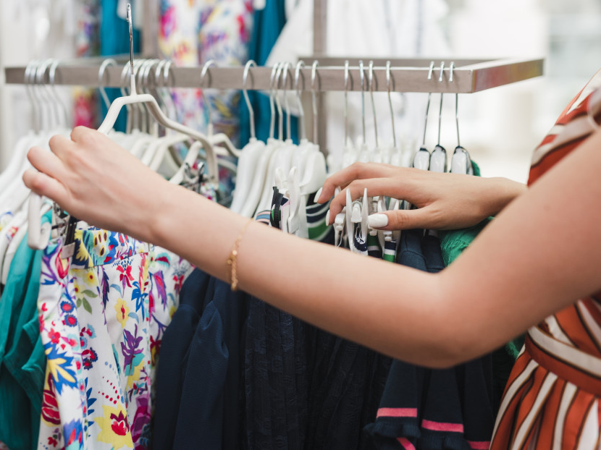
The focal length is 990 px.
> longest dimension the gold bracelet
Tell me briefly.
around 6.7 cm
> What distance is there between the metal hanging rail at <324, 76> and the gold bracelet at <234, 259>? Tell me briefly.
roughly 35.6 cm
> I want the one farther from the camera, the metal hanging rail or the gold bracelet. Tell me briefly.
That's the metal hanging rail.
